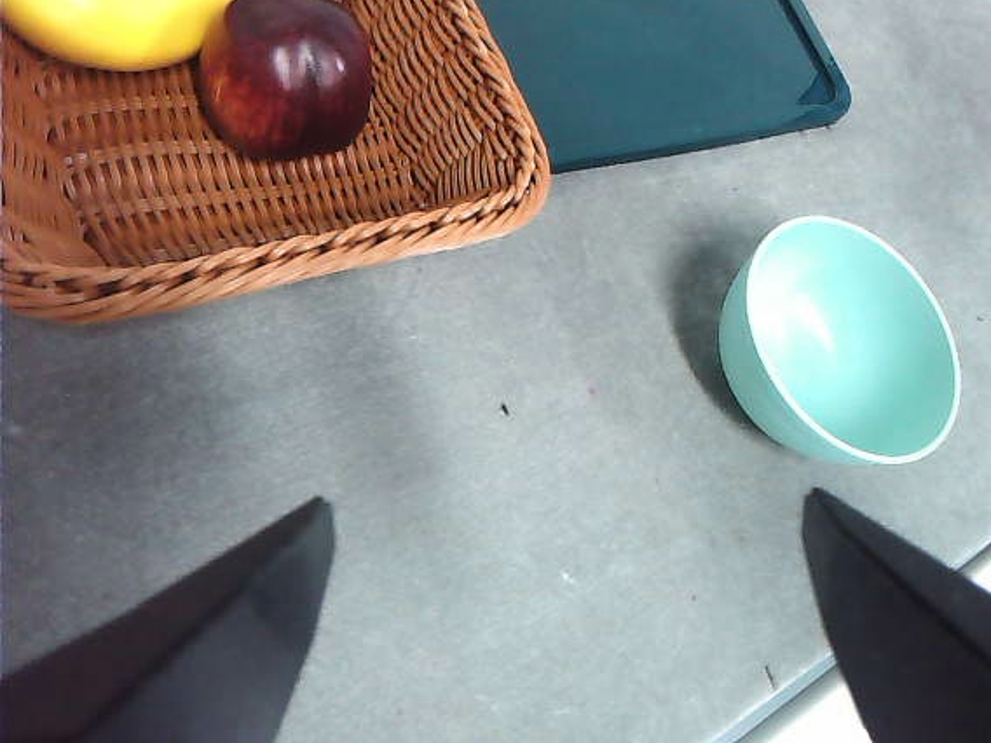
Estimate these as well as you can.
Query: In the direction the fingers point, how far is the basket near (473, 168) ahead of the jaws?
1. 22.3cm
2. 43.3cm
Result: 1.
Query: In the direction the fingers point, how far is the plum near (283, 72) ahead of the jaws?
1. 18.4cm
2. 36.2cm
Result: 1.
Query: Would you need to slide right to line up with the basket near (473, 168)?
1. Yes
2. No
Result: 2.
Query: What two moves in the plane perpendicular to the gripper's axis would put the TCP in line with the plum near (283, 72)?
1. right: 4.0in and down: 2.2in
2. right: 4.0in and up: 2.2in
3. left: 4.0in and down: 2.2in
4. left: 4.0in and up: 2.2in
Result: 4.
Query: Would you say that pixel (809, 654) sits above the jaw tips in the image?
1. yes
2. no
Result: 2.
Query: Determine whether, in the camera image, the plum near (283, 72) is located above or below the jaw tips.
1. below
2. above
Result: 2.
